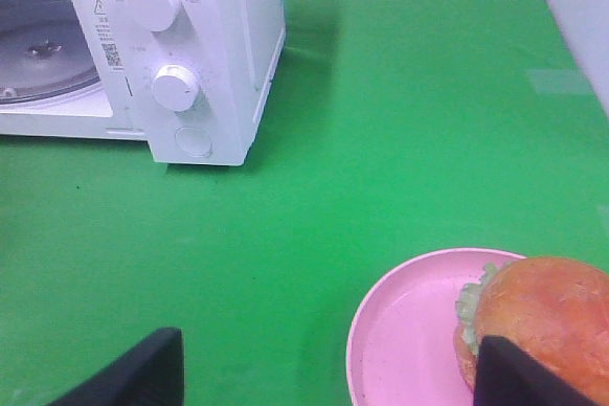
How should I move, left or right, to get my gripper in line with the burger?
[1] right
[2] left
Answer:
[1] right
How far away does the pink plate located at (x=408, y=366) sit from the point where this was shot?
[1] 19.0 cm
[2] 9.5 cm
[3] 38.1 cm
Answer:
[3] 38.1 cm
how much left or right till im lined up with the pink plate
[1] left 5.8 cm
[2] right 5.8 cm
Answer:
[2] right 5.8 cm
